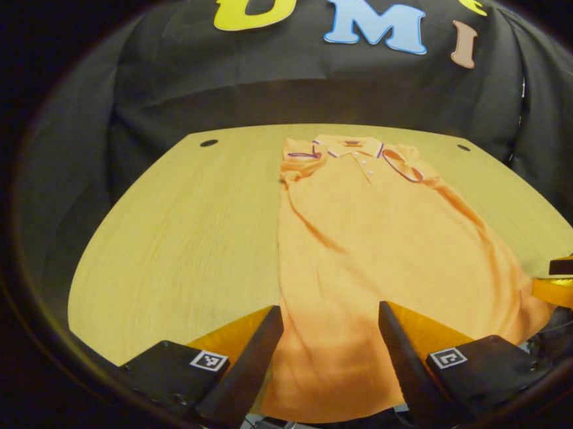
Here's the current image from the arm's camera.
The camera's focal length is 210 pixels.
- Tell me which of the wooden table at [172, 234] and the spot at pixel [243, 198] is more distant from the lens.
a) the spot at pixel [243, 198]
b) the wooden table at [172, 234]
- a
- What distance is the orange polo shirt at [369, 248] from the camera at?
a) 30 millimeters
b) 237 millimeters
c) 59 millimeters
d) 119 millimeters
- b
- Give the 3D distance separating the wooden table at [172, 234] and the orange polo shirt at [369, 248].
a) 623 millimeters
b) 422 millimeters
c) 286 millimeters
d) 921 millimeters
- c
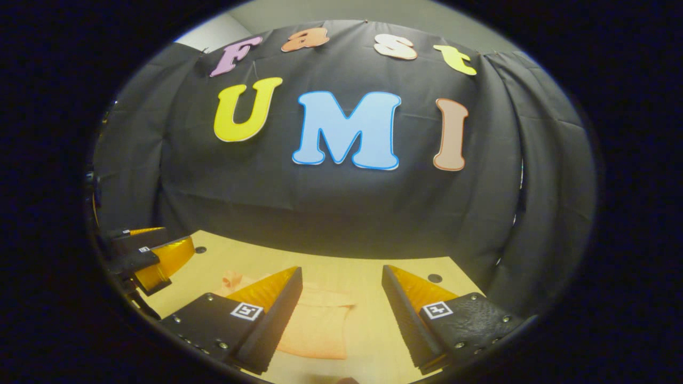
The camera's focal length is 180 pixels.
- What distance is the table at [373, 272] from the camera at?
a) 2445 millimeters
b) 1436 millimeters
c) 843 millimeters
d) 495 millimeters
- d
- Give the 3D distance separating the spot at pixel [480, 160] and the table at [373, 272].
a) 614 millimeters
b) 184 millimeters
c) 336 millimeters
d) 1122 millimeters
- a
